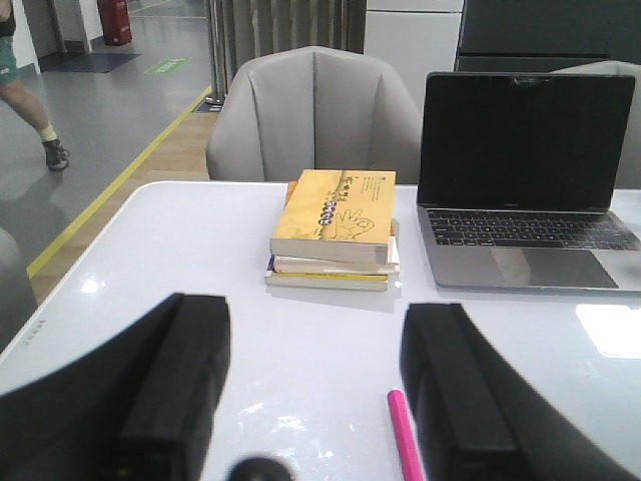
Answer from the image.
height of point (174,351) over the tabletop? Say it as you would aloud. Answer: thirty-two centimetres
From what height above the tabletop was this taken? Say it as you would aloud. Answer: thirty-eight centimetres
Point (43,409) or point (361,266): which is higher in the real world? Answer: point (43,409)
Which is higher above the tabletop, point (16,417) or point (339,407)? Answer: point (16,417)
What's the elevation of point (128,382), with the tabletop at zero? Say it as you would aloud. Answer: thirty-two centimetres
